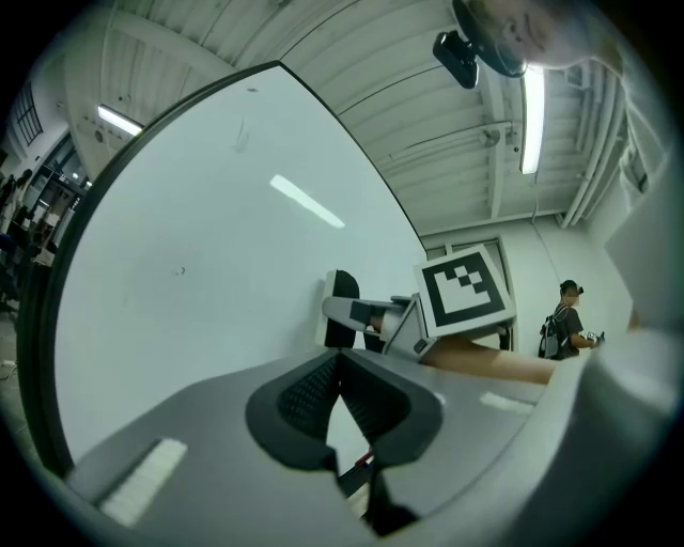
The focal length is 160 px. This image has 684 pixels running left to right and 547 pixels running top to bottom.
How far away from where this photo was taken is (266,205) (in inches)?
6.65

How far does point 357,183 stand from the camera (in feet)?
1.11

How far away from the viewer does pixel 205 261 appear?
4.61 inches

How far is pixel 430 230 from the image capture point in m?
2.00

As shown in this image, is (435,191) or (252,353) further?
(435,191)

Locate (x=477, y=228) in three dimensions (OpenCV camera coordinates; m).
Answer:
(1.749, -0.579, 1.694)

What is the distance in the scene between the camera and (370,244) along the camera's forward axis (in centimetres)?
34.5

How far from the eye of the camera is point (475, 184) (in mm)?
1313

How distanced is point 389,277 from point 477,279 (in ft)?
1.02

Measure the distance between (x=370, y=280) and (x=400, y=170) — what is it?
1.63m

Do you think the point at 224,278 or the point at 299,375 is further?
the point at 224,278

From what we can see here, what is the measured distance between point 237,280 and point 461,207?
2300 mm

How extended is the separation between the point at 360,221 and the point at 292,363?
0.980 ft

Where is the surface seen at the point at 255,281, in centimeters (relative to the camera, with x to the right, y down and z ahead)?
(-8.8, 0.9, 15.3)

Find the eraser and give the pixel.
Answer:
(340, 332)

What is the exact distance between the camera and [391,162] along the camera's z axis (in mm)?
1381

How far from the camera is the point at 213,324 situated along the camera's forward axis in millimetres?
116

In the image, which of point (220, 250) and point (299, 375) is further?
point (220, 250)
